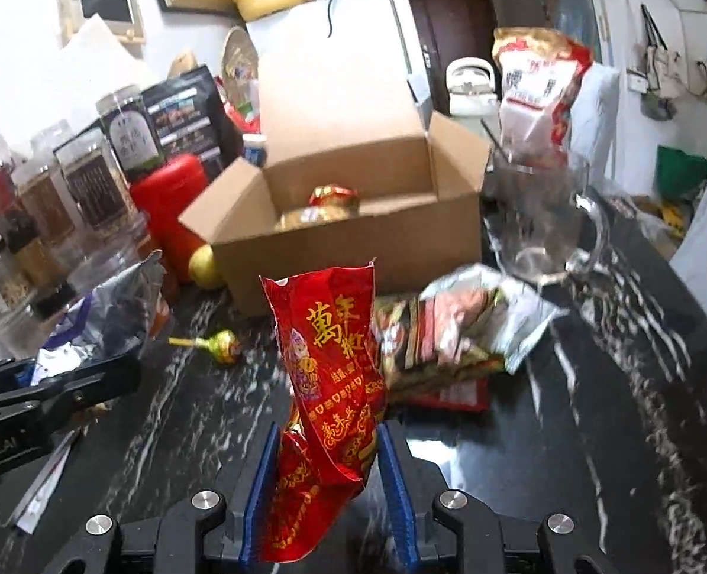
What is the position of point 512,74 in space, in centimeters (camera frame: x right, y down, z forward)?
(20.8, -28.2, 38.5)

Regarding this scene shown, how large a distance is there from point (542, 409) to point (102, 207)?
1.448 feet

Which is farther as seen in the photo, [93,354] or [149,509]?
[149,509]

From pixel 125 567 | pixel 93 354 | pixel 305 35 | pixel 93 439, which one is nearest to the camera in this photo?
pixel 125 567

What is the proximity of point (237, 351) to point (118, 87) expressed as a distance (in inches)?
22.82

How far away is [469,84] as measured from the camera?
1.925 feet

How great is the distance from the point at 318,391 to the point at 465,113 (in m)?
0.671

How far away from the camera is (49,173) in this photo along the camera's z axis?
0.282 meters

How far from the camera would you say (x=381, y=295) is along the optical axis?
1.074ft

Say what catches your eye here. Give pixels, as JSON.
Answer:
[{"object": "glass mug", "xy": [544, 226]}]

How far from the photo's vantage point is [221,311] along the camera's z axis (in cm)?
37.3

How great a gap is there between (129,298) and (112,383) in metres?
0.040

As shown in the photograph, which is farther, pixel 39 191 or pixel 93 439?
pixel 39 191

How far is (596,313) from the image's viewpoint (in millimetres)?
258

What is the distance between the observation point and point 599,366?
21.6 centimetres

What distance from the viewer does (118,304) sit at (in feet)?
0.467

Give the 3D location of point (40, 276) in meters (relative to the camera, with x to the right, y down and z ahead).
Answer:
(-0.385, -0.028, 0.329)

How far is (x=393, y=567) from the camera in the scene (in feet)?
0.469
